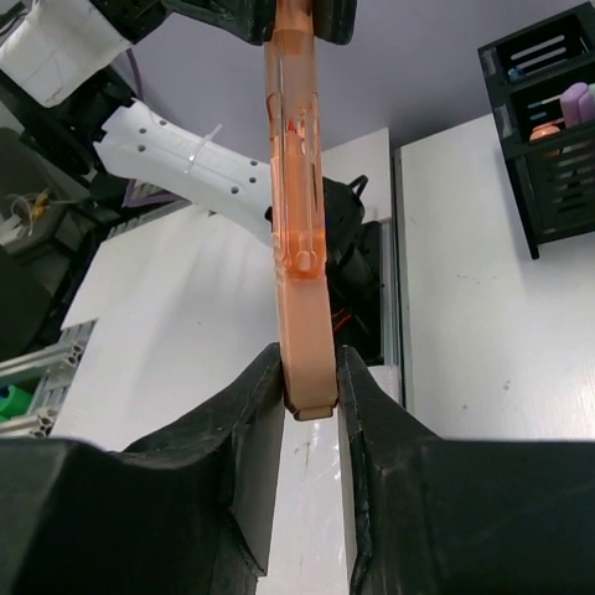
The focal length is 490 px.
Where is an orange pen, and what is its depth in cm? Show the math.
Position in the image: (296, 167)
Endpoints: (273, 211), (323, 208)
Apparent size = sqrt((323 - 273)**2 + (211 - 208)**2) = 50 px
Real size ~ 1.3 cm
Depth = focal length * real size / apparent size = 490 * 1.3 / 50 = 12.7 cm
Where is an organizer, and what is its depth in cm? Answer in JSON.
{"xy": [588, 179], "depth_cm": 40.8}
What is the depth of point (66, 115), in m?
0.44
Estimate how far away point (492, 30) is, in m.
0.60
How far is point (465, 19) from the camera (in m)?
0.59
